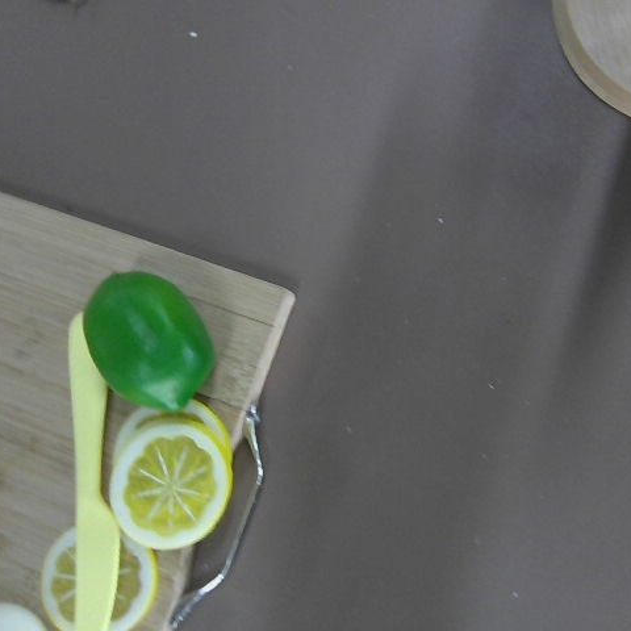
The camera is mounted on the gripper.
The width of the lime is 6.5 cm.
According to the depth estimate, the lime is 26.9 cm from the camera.
